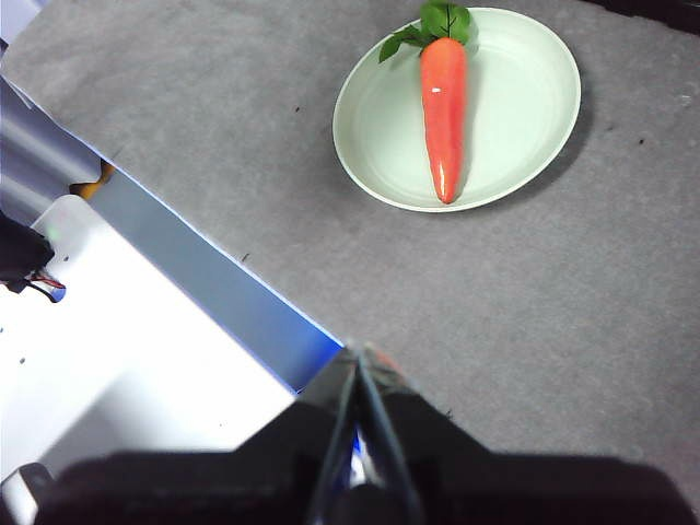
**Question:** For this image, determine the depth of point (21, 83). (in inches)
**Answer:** Estimated at 24.9 inches.

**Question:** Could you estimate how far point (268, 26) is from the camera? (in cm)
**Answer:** Maybe 53.5 centimetres.

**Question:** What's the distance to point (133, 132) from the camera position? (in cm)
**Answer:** Close to 53.5 centimetres.

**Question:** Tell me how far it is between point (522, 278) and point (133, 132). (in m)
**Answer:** Estimated: 0.430 metres.

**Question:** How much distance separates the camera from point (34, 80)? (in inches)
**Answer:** About 24.7 inches from the camera.

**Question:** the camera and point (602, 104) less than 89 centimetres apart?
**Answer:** Yes

